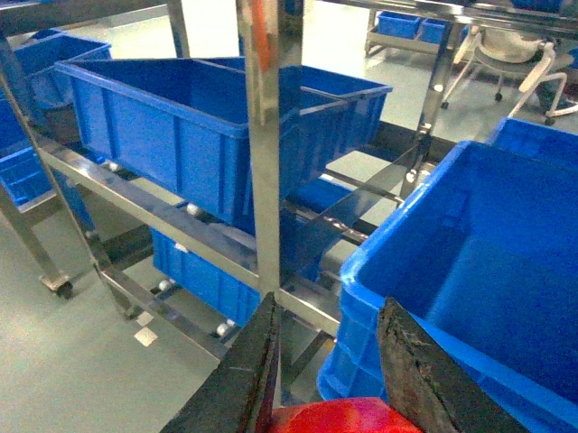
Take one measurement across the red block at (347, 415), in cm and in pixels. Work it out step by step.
Real span ≈ 3.1 cm
Endpoints: (272, 415), (401, 415)
Apparent span = 401 - 272 = 129 px
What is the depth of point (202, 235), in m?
0.585
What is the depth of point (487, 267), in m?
0.580
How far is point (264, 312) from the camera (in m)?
0.089
